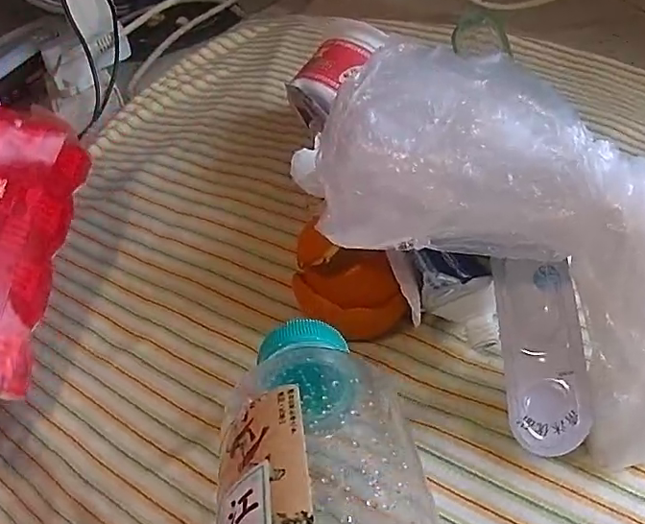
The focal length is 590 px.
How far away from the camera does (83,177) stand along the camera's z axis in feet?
0.926

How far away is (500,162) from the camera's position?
184 millimetres

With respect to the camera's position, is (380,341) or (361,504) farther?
(380,341)

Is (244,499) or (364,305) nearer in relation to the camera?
(244,499)

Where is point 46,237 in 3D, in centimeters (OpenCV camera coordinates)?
(-12.5, -1.7, 25.1)

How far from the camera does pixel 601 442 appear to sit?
174mm

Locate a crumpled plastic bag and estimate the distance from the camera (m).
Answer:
(525, 205), 0.183 m

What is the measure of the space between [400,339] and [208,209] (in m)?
0.140

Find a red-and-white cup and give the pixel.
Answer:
(333,66)

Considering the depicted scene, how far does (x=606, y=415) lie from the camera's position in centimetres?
17.3

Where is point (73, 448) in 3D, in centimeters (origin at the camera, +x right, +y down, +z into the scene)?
(-10.8, 7.5, 22.8)

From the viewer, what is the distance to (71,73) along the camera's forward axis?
1.443 ft

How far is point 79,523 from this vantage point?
8.03 inches

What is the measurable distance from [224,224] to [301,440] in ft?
0.653

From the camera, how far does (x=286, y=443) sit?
0.413ft

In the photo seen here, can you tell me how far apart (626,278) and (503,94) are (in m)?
0.075

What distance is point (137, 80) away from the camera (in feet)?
1.615

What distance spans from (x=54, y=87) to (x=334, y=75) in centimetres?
28.0
